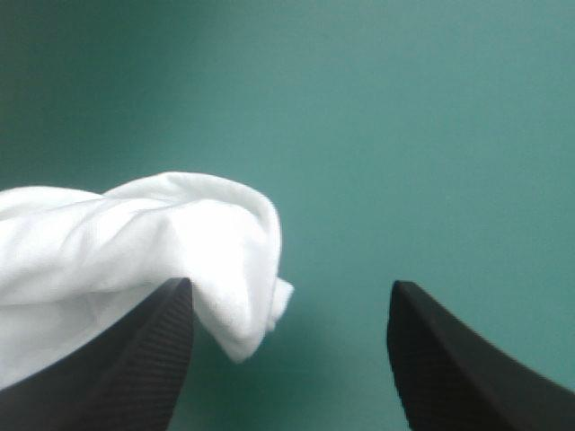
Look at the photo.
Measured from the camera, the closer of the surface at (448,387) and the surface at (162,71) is the surface at (448,387).
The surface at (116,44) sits 23.8 centimetres from the camera.
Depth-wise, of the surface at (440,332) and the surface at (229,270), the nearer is the surface at (440,332).
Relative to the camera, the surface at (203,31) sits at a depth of 24.5 centimetres.
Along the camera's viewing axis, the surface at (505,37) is 26.1 centimetres out.
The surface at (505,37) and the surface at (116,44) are 21.9 centimetres apart.
